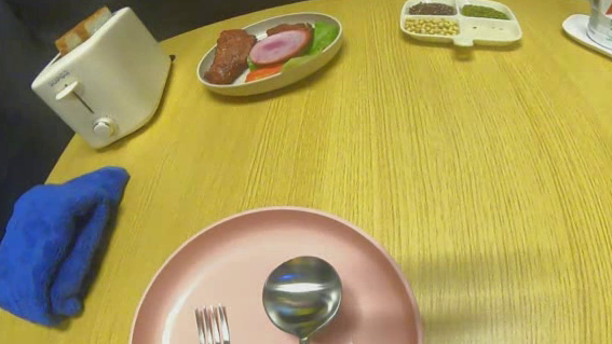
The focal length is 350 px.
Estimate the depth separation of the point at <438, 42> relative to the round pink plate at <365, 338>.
21.4 cm

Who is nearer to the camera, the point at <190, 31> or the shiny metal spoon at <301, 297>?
the shiny metal spoon at <301, 297>

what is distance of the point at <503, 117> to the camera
27.4 cm

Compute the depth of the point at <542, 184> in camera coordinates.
21.7 cm

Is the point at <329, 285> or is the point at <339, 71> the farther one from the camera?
the point at <339, 71>

